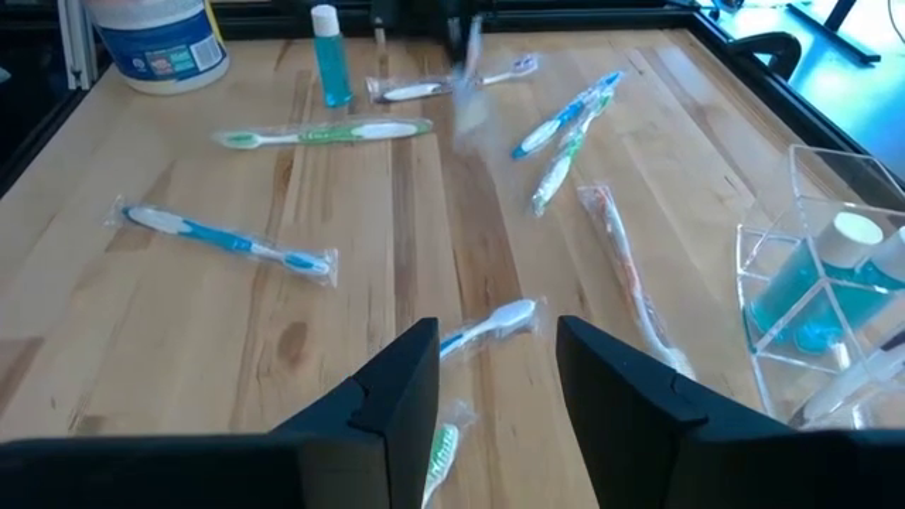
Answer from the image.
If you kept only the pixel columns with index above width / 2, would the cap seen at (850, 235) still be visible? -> yes
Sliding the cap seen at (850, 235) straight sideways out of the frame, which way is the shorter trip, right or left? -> right
